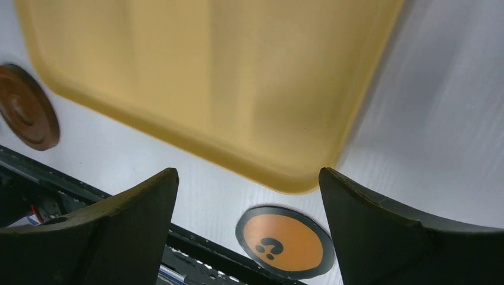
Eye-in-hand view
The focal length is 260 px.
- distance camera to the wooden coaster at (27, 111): 0.314 metres
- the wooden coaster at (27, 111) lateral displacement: left by 0.274 metres
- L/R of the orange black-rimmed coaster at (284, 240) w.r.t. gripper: right
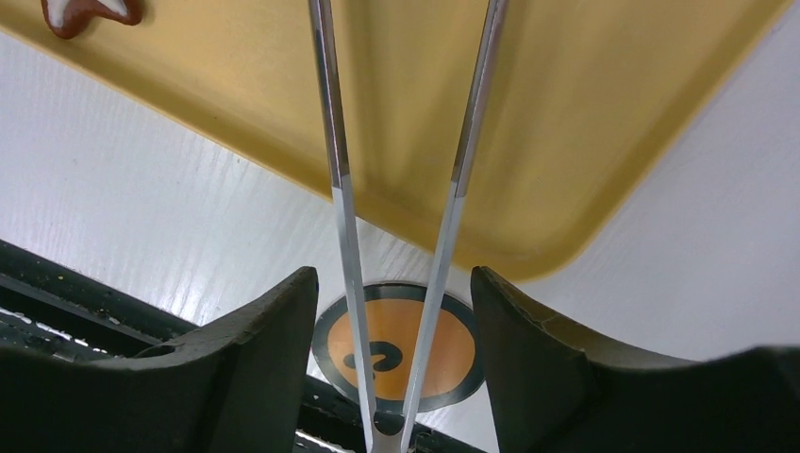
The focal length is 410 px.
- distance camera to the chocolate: 0.146 metres
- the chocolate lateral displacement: left by 0.119 metres
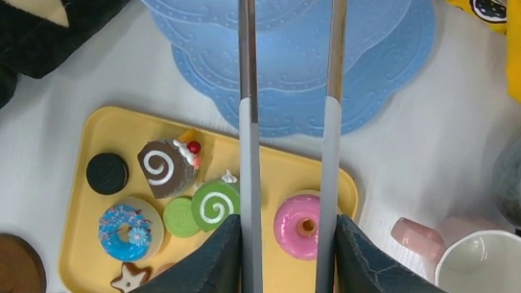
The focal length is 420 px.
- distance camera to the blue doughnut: 0.428 metres
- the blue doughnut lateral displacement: left by 0.176 metres
